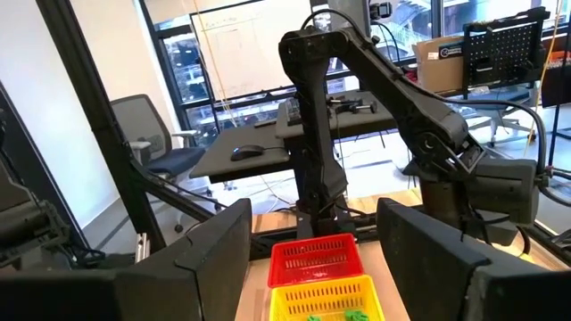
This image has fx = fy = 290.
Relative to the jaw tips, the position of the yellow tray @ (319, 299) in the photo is lower.
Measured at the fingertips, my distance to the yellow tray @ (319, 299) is 39 centimetres.
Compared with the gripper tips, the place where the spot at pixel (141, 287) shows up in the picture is lower.
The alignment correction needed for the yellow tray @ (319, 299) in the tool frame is 3 centimetres right and 30 centimetres down.
